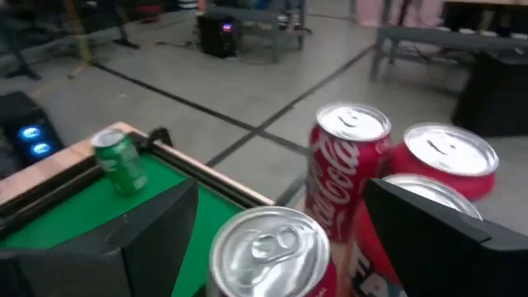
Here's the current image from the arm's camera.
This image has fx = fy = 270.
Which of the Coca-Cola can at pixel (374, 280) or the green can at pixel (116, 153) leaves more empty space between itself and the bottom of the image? the green can
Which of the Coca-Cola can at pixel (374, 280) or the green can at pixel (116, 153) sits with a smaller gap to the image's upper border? the green can
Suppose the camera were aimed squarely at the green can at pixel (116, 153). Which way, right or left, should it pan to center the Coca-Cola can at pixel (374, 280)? right
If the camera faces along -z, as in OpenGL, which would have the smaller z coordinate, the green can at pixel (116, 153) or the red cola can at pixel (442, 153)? the green can
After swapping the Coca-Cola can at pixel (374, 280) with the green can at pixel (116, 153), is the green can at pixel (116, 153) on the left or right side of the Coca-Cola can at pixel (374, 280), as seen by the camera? right
